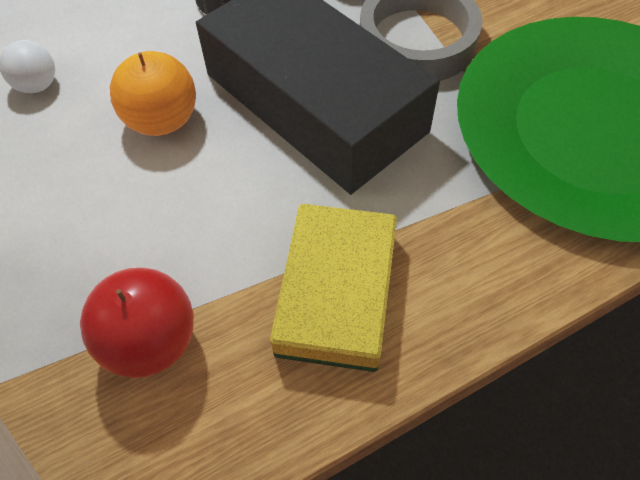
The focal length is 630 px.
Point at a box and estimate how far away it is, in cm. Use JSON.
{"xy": [320, 83], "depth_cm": 42.8}
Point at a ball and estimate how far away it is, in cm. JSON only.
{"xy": [27, 66], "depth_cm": 47.3}
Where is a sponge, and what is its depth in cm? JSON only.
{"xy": [335, 288], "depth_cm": 37.9}
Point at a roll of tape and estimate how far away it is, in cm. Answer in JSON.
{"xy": [436, 59], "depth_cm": 48.0}
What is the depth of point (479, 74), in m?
0.485
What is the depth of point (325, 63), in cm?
43.8
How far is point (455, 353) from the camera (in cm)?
38.4
